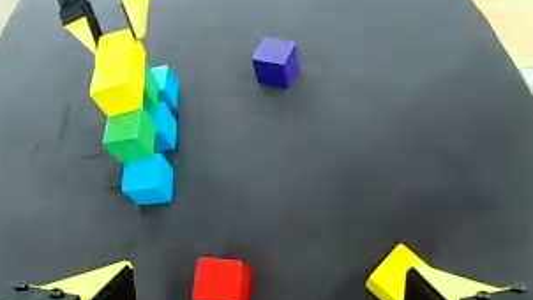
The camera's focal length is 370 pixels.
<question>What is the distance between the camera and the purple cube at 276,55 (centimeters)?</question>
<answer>31.3 cm.</answer>
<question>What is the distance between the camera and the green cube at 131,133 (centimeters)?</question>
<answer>25.2 cm.</answer>
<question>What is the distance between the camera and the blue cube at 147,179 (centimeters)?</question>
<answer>26.5 cm.</answer>
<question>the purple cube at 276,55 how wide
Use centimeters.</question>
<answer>3.8 cm.</answer>
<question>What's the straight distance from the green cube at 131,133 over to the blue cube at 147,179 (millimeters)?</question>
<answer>37 mm.</answer>
